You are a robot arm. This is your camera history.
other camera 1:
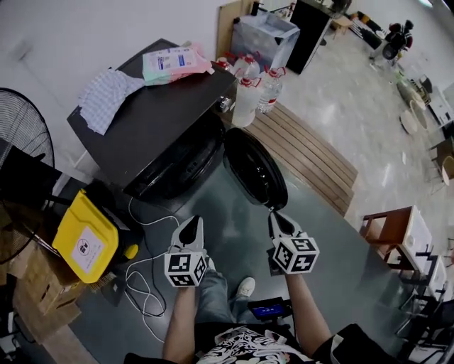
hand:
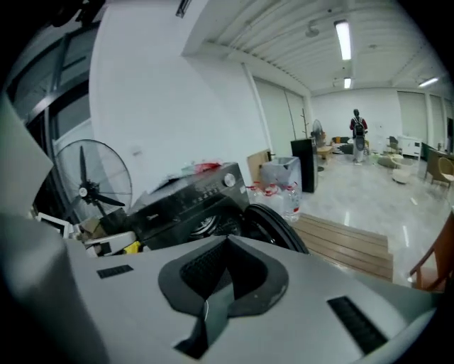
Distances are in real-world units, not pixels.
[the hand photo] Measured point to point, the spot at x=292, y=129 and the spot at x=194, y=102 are 2.69 metres apart.
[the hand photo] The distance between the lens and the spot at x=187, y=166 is 0.62 metres.
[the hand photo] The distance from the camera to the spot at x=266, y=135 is 1.71 metres.
